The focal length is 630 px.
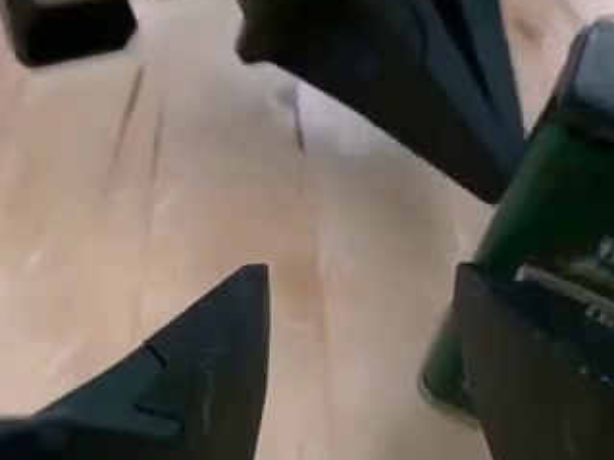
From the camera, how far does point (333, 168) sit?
0.188 metres

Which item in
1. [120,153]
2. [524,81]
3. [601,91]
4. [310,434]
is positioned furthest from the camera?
[524,81]

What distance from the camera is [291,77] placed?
0.712 feet

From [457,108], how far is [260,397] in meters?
0.080

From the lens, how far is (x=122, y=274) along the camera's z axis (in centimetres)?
15.3

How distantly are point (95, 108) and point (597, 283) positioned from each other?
6.13 inches

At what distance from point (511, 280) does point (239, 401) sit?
47 mm

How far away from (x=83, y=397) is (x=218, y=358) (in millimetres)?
15

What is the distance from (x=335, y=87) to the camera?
16.5cm

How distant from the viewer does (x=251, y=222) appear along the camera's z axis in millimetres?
170

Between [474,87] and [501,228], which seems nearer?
[501,228]

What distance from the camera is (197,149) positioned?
0.186m

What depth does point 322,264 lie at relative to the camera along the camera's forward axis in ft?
0.533

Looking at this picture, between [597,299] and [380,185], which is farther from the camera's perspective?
[380,185]

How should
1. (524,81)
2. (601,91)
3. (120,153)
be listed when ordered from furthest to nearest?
(524,81), (120,153), (601,91)

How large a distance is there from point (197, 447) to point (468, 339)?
0.051 meters

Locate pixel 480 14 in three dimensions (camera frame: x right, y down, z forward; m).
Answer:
(0.041, -0.052, 0.147)

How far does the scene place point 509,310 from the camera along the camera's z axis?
8.5 centimetres

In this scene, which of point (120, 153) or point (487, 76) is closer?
point (487, 76)

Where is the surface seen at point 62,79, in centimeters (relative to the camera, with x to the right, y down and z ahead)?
(-8.0, -4.9, 20.2)

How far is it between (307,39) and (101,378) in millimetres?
117

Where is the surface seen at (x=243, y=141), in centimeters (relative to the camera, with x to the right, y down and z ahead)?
(-2.0, -2.7, 19.1)

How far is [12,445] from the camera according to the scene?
0.116 feet
